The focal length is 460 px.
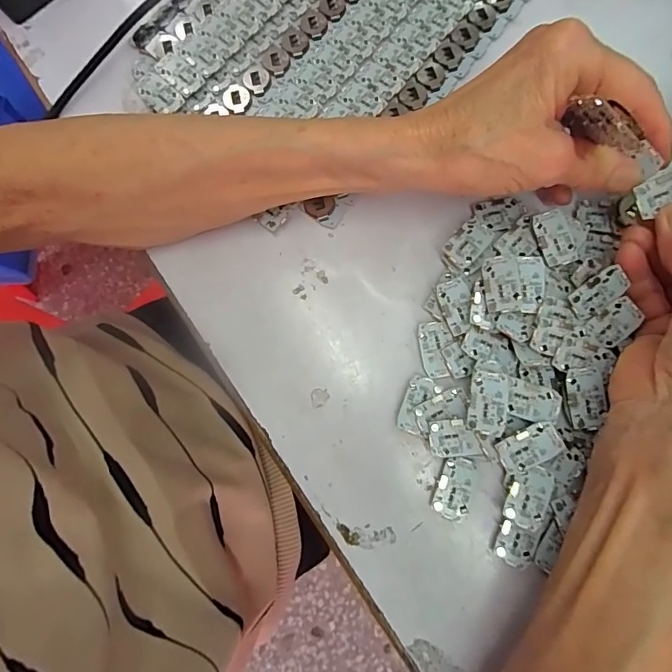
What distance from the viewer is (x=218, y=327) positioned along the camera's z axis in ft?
0.865

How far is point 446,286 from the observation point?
246mm

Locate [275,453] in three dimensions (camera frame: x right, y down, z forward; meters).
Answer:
(-0.032, 0.061, 0.251)

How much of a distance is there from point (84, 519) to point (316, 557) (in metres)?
0.272

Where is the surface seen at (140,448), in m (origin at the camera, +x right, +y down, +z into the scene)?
(-0.141, 0.080, 0.348)

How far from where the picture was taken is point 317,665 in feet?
3.225

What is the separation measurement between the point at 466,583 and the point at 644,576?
0.274ft

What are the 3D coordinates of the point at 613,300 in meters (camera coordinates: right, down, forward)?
(0.139, -0.019, 0.228)

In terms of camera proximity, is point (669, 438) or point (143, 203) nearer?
point (669, 438)

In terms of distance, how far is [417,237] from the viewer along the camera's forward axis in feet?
0.863

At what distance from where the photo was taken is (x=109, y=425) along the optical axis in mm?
345

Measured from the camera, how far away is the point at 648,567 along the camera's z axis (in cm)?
17.5

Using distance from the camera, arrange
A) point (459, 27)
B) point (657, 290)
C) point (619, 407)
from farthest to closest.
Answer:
point (459, 27) → point (657, 290) → point (619, 407)

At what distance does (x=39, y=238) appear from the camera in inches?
9.73

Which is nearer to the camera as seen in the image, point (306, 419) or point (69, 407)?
point (306, 419)

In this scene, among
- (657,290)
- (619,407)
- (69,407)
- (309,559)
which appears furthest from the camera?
(309,559)

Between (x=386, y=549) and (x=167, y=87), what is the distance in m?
0.292

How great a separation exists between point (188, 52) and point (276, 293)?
6.46 inches

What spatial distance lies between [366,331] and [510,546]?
0.126 meters

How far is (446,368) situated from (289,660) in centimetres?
98.2

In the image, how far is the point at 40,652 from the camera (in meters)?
0.207

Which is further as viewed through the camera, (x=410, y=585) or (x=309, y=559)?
(x=309, y=559)

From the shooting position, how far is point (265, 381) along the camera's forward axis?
0.257 metres
